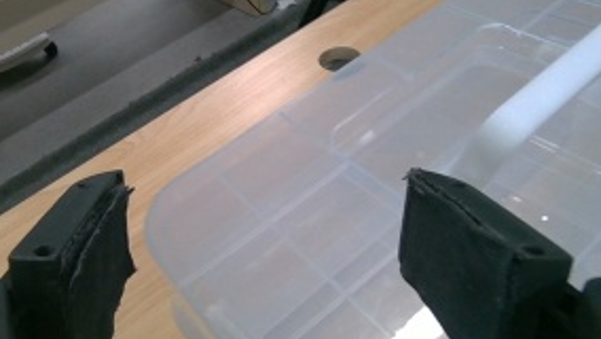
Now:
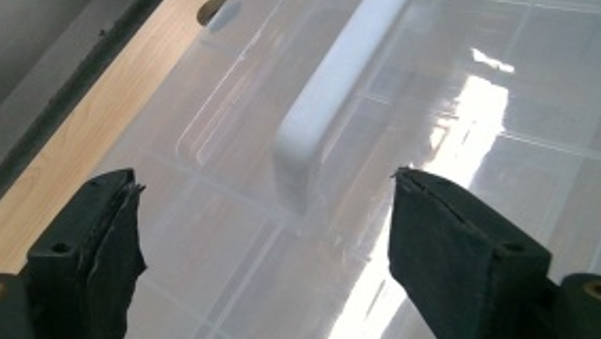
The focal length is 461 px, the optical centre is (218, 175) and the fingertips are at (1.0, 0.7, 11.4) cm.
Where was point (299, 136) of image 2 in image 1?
[509, 128]
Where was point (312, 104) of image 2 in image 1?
[526, 106]
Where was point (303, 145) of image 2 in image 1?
[512, 136]
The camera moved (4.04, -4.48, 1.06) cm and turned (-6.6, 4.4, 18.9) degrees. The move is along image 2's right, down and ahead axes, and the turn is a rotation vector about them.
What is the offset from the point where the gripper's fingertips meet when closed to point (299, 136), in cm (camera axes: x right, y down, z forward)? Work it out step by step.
Same point in image 1: (509, 128)
Lens distortion: small
With the camera's turn undone = (509, 128) rotated by (6.6, -4.4, -18.9) degrees = (431, -8)
Disparity in y = -8 - 136 = -144 px
Pixels from centre = -8 - 175 = -183 px
Depth = (focal length * move down - pixels from centre * move ahead) / disparity = (461 * (-4.48) - (-183) * 1.06) / (-144) = (-2065.28 - (-193.98)) / (-144) = -1871.3 / (-144) = 13.0 cm
Right of the camera = (x - centre x) * depth / focal length = (299 - 218) * 13.0 / 461 = 2.3 cm
Down from the camera = (y - centre y) * depth / focal length = (136 - 175) * 13.0 / 461 = -1.1 cm
Offset = (right, down, depth) - fingertips = (2.3, -1.1, 13.0) - (1.0, 0.7, 11.4) = (1.3, -1.8, 1.6) cm
Is that point where the fingertips would close? no
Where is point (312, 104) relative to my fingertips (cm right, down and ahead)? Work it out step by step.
Same point in image 1: (526, 106)
Lens distortion: small
With the camera's turn undone = (526, 106) rotated by (6.6, -4.4, -18.9) degrees = (441, -35)
Disparity in y = -35 - 104 = -139 px
Pixels from centre = -35 - 175 = -210 px
Depth = (focal length * move down - pixels from centre * move ahead) / disparity = (461 * (-4.48) - (-210) * 1.06) / (-139) = (-2065.28 - (-222.6)) / (-139) = -1842.68 / (-139) = 13.3 cm
Right of the camera = (x - centre x) * depth / focal length = (312 - 218) * 13.3 / 461 = 2.7 cm
Down from the camera = (y - centre y) * depth / focal length = (104 - 175) * 13.3 / 461 = -2.0 cm
Offset = (right, down, depth) - fingertips = (2.7, -2.0, 13.3) - (1.0, 0.7, 11.4) = (1.7, -2.7, 1.9) cm
Is that point where the fingertips would close? no
